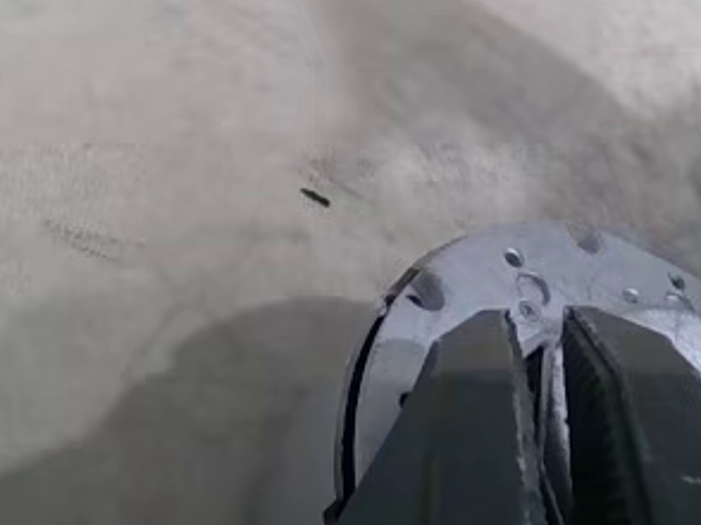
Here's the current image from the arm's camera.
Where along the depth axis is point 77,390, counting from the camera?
Roughly 137 millimeters.

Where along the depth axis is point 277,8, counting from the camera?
Roughly 210 millimeters.

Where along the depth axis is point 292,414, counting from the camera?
Roughly 151 millimeters.

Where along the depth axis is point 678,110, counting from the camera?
Roughly 270 millimeters.

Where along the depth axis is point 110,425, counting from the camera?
Roughly 136 millimeters.

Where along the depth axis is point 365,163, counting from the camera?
Roughly 193 millimeters.

